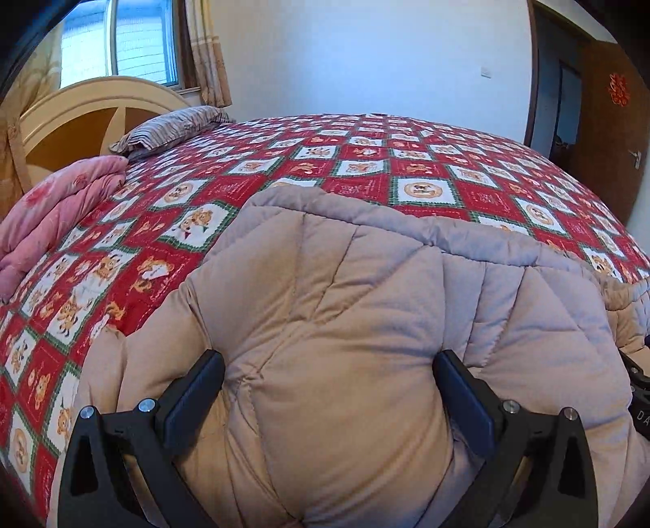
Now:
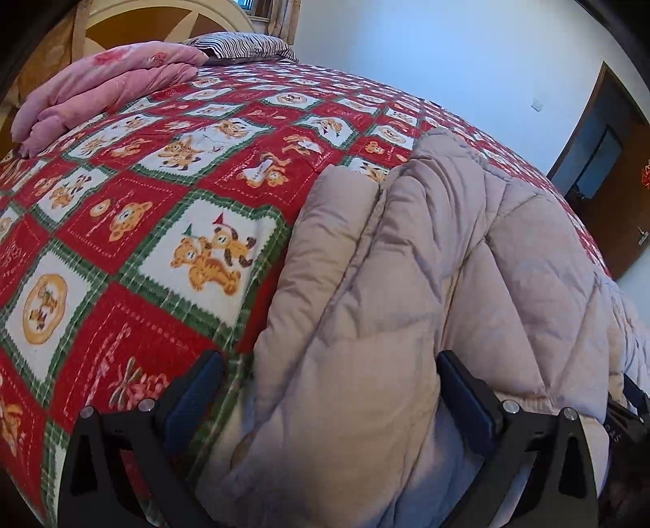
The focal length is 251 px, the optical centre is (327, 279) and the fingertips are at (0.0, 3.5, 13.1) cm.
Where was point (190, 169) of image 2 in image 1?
[70, 334]
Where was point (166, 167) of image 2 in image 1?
[59, 333]
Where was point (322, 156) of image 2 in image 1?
[166, 281]
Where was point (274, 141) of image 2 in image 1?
[126, 277]
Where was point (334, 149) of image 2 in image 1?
[191, 256]
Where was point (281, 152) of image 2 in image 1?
[126, 294]
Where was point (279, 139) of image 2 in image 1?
[132, 272]
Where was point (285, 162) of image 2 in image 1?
[121, 313]
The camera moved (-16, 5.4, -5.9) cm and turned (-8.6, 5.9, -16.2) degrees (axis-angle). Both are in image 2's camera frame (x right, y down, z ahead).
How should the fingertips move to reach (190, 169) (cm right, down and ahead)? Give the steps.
In image 1: (70, 334)
Lens distortion: too large to triangulate
Estimated depth ≈ 17.7 cm
Right of the camera ≈ -11.8 cm
Down from the camera ≈ -9.5 cm
From the fingertips = (right, down, depth) − fingertips = (-11.8, -9.5, 17.7) − (0.0, 3.5, 13.1) = (-11.8, -13.0, 4.6) cm
If I closed now, would that point be between the fingertips? no
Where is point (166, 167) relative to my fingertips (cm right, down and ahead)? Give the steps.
In image 1: (59, 333)
Lens distortion: too large to triangulate
Estimated depth ≈ 17.3 cm
Right of the camera ≈ -14.4 cm
Down from the camera ≈ -10.1 cm
From the fingertips = (right, down, depth) − fingertips = (-14.4, -10.1, 17.3) − (0.0, 3.5, 13.1) = (-14.4, -13.6, 4.2) cm
If I closed now, would that point be between the fingertips? no
